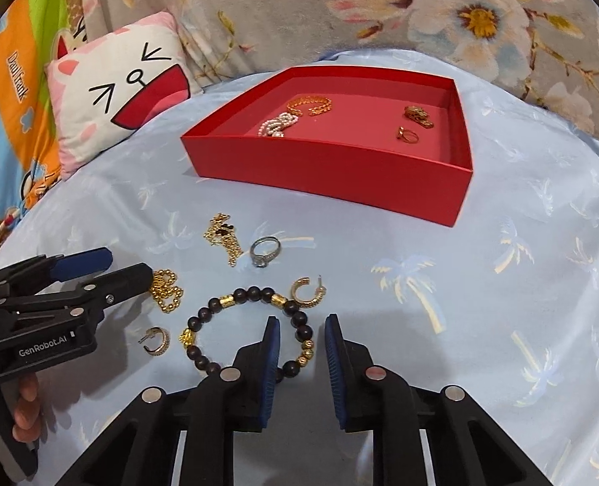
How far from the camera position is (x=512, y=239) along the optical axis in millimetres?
148

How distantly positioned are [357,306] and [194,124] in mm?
403

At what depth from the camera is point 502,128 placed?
0.779 ft

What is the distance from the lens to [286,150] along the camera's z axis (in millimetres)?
178

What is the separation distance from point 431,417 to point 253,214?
6.77 inches

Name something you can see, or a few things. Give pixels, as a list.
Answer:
- bead bracelet [218, 306]

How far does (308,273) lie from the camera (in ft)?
0.50

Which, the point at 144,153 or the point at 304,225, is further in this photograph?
the point at 144,153

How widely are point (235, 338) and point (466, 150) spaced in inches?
7.53

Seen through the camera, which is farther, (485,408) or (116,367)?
(116,367)

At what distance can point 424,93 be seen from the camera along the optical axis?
0.28 m

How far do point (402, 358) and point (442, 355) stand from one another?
2.1 cm

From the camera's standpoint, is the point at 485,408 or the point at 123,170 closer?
the point at 485,408

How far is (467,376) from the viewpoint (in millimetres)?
95

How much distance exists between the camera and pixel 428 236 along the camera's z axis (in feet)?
0.52

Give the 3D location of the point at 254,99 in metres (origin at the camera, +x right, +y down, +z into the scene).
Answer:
(-0.057, -0.184, 0.292)

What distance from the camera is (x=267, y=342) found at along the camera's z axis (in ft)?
0.31

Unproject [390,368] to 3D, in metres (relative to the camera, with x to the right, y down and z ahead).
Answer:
(0.043, 0.058, 0.107)
